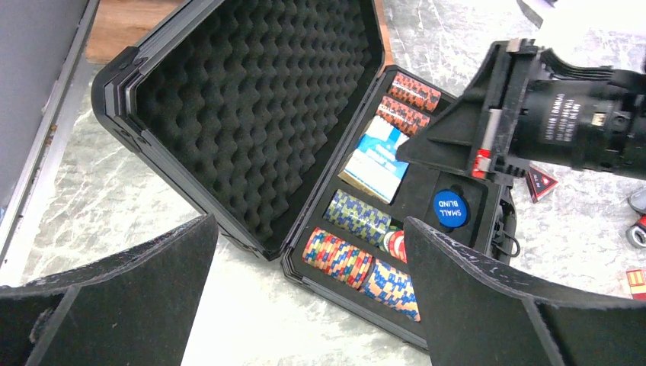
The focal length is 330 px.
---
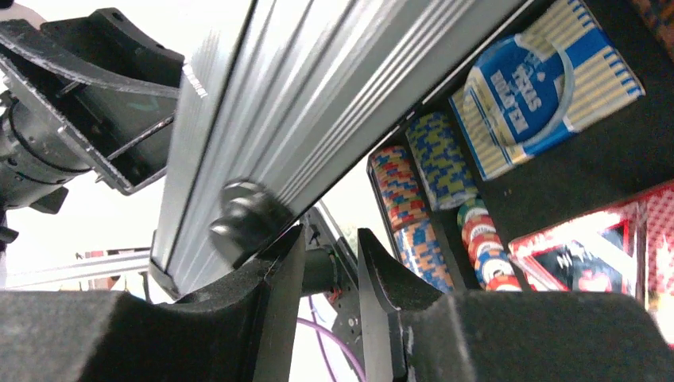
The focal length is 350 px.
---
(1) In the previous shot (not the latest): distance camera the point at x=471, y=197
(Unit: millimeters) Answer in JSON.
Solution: {"estimate_mm": 422}
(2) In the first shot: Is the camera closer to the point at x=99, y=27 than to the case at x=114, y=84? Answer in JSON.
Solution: {"estimate": false}
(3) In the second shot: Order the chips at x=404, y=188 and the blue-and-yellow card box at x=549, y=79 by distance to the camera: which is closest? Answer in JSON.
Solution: {"estimate": "blue-and-yellow card box"}
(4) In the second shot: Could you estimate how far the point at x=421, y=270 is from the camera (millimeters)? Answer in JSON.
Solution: {"estimate_mm": 266}
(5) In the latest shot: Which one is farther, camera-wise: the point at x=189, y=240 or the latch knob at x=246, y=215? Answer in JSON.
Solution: {"estimate": "point at x=189, y=240"}
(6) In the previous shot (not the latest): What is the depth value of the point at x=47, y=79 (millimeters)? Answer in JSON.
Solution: {"estimate_mm": 429}
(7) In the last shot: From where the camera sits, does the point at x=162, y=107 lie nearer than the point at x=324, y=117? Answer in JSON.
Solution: {"estimate": false}
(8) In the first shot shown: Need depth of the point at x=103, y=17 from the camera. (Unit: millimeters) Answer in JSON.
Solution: {"estimate_mm": 449}
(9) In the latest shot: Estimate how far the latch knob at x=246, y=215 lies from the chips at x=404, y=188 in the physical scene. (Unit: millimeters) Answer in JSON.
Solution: {"estimate_mm": 193}
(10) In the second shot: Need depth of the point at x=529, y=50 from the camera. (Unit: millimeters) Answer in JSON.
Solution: {"estimate_mm": 190}
